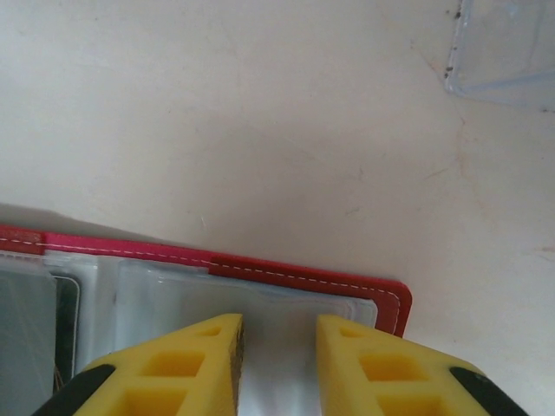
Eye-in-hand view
Query: depth of the spot at pixel (504, 329)
Reply in plain English.
Result: The distance from the camera to the spot at pixel (504, 329) is 0.102 m.
Query: What's the camera depth reading for the spot at pixel (384, 54)? Reply in plain English.
Result: The distance between the lens and the spot at pixel (384, 54) is 0.086 m.
Query: Say whether the spot at pixel (492, 126) is located less than 0.05 m from the camera that shot this. Write 1 for yes and 0 for no.
Result: 0
Query: distance the spot at pixel (275, 236) and the spot at pixel (143, 204)
Reply in plain English.
Result: The Euclidean distance from the spot at pixel (275, 236) to the spot at pixel (143, 204) measures 0.036 m.
Query: Please tell me the depth of the spot at pixel (61, 221) as seen from the camera. Reply in plain English.
Result: The spot at pixel (61, 221) appears at a camera distance of 0.091 m.
Query: What's the depth of the spot at pixel (249, 254) in this frame? Reply in plain English.
Result: The camera sees the spot at pixel (249, 254) at a depth of 0.095 m.
